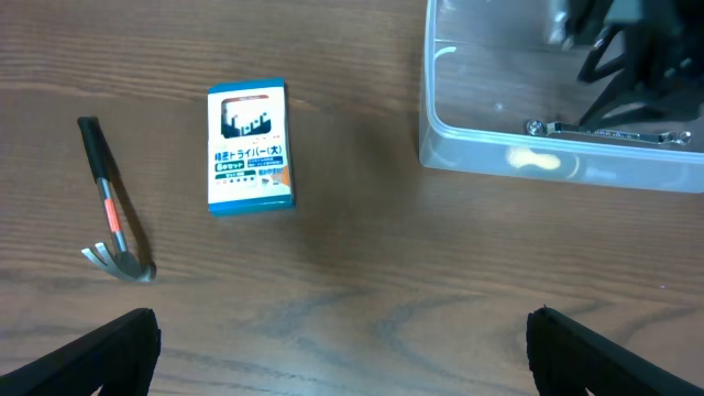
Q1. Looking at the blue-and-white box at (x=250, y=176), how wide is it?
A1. 77 millimeters.

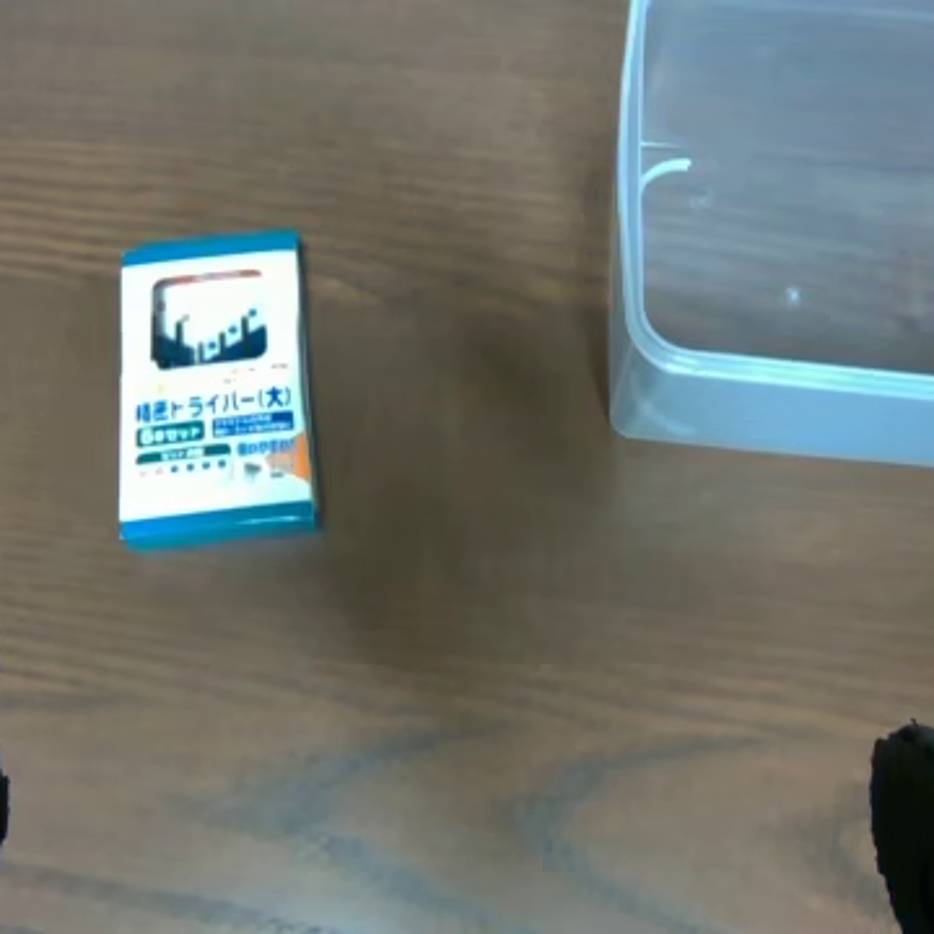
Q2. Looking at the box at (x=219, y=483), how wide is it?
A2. 77 millimeters.

